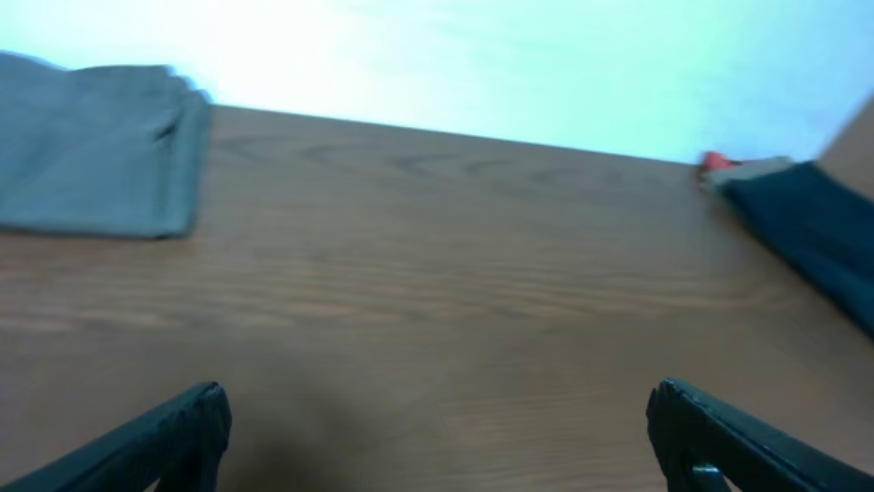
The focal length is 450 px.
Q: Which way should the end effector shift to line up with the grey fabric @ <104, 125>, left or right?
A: left
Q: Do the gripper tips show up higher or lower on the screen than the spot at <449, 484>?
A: higher
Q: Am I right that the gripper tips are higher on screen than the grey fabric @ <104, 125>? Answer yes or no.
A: no
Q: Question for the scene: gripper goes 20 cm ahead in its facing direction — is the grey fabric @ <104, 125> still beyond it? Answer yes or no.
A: yes
